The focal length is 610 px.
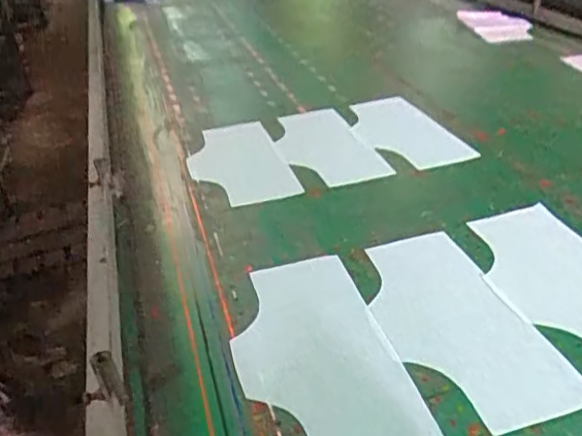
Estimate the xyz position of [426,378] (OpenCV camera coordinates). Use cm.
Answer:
(14.5, 17.2, 65.2)

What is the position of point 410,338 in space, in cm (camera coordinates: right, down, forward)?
(13.6, 13.8, 69.6)

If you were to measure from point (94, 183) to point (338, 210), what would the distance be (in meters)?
0.463

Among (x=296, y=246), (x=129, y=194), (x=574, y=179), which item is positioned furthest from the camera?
(x=129, y=194)

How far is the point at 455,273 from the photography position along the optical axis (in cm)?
80.2

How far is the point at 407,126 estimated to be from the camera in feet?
4.650

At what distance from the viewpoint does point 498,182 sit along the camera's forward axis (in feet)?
3.319

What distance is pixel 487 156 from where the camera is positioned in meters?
1.131

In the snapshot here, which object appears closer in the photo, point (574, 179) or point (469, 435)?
point (469, 435)

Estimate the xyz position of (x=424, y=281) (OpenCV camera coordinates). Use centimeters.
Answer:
(17.4, 8.3, 79.3)

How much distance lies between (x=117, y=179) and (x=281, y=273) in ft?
1.369

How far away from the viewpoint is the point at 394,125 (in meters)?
1.402

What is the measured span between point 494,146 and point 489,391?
0.671 meters

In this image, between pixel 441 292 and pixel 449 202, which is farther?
pixel 449 202

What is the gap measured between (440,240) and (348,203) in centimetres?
18.3

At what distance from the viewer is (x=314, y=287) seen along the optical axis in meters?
0.799

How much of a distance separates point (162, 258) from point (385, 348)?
37.8 centimetres

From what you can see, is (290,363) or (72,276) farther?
(72,276)

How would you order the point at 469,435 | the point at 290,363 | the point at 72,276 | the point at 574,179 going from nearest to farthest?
the point at 469,435 → the point at 290,363 → the point at 574,179 → the point at 72,276

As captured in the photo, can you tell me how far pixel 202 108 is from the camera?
1597mm

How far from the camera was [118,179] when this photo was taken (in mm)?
1096

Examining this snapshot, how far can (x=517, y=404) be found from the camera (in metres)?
0.599

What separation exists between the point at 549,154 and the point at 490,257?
38.2 cm
